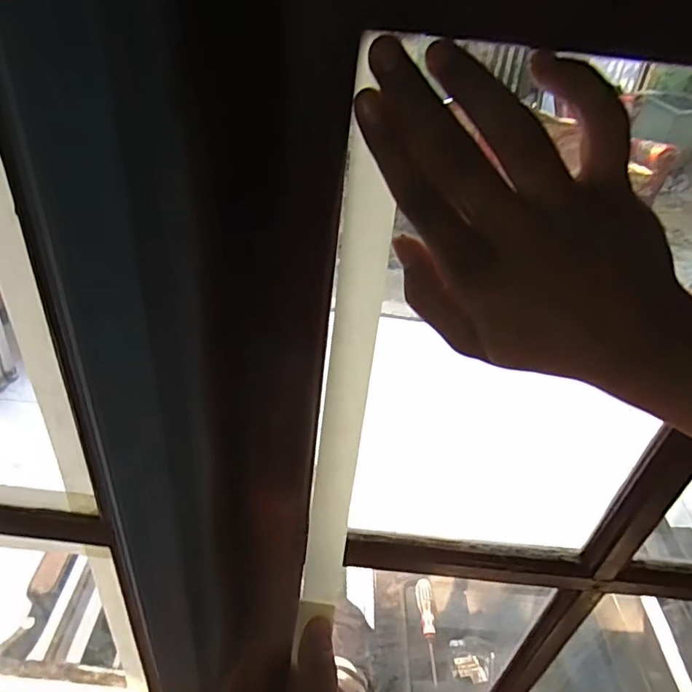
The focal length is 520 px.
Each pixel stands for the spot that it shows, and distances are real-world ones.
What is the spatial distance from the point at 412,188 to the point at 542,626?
459 mm

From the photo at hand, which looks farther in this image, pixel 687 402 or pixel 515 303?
pixel 687 402

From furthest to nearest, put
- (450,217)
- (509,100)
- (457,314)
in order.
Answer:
1. (457,314)
2. (450,217)
3. (509,100)

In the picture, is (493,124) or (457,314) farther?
(457,314)

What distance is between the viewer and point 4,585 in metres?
1.771

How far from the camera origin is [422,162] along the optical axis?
220 millimetres

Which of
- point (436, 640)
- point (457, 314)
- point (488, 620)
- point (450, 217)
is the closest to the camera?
point (450, 217)

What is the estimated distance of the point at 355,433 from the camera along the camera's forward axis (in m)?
0.300

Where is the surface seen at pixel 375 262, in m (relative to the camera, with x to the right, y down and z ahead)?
(0.014, -0.041, 0.257)

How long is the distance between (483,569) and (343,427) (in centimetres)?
21.6

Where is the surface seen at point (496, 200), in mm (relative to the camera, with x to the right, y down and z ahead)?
(61, -59, 211)

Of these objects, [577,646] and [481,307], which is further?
[577,646]

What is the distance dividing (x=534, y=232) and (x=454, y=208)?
1.32 inches

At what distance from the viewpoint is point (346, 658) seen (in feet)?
3.079

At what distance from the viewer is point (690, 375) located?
0.823ft

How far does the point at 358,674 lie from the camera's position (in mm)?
923

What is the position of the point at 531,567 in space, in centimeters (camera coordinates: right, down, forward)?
(14.8, 17.7, 42.0)

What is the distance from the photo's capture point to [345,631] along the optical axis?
3.189 feet

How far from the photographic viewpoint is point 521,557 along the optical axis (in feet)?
1.376

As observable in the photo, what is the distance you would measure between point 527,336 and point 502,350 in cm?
1.5

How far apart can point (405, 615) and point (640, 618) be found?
597mm

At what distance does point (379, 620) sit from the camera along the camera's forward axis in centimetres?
116.1

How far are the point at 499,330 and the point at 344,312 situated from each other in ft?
0.254
